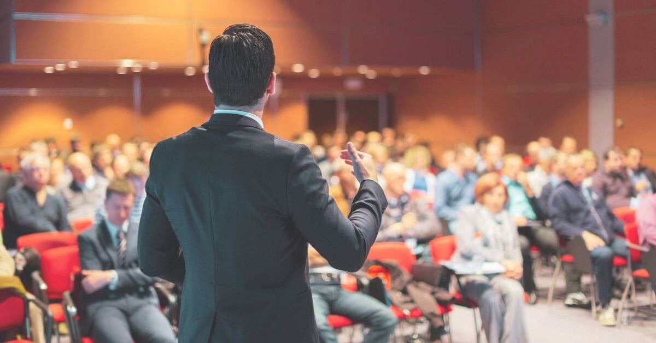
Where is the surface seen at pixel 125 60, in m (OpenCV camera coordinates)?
(-3.10, -1.70, 12.02)

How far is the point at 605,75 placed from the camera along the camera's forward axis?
42.1ft

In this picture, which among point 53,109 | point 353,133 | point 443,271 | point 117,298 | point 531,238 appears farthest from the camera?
point 353,133

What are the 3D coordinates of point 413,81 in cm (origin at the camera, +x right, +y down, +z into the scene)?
(188, -199, 1739)

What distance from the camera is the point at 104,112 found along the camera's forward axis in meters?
14.9

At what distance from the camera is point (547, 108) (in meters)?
14.0

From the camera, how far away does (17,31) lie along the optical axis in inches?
443

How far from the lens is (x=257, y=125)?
1.87 meters

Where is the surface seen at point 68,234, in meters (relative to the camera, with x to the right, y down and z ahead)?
(-2.00, 0.49, 6.05)

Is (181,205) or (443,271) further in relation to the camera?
(443,271)

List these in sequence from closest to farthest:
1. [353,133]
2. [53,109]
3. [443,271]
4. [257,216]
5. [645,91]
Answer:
[257,216]
[443,271]
[645,91]
[53,109]
[353,133]

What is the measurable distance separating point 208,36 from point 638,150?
6543mm

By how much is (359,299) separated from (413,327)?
1531 millimetres

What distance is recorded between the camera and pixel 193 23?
1238 centimetres

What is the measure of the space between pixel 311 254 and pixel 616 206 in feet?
16.6

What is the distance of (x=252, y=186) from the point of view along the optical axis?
5.85 feet

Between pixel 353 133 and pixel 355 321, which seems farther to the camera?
pixel 353 133

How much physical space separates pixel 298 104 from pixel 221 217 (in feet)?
49.0

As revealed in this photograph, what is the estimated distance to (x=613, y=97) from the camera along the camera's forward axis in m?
12.6

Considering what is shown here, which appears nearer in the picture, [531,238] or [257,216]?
[257,216]

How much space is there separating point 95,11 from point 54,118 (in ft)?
12.0

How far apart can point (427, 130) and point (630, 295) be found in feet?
30.8

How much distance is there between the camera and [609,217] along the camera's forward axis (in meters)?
7.74
